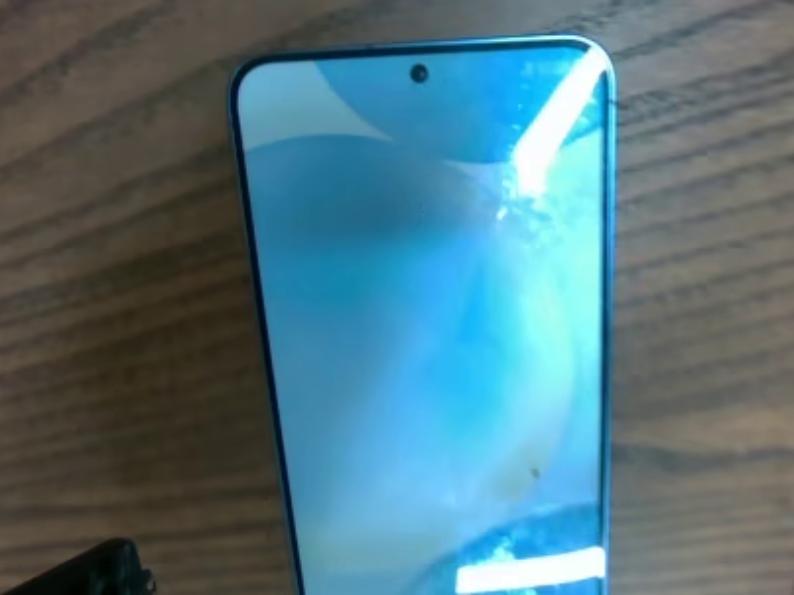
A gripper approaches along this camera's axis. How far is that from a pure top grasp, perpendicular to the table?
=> Around 12 degrees
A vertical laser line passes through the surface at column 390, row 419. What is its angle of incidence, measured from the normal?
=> Around 1 degree
